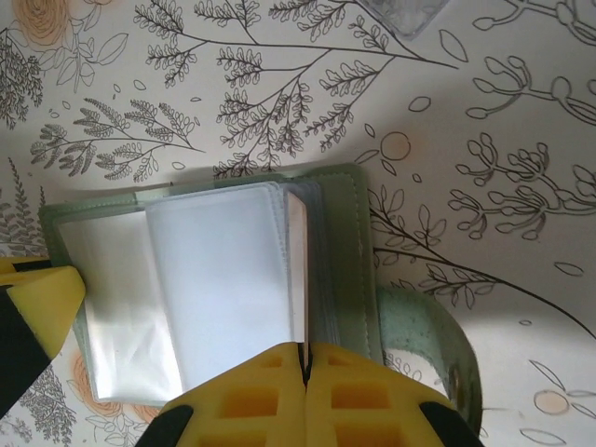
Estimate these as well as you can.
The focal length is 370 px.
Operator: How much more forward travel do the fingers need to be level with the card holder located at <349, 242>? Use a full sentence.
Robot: The forward offset of the card holder located at <349, 242> from the gripper's fingertips along the gripper's pointing direction is 39 mm.
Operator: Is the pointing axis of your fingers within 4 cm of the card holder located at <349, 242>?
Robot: yep
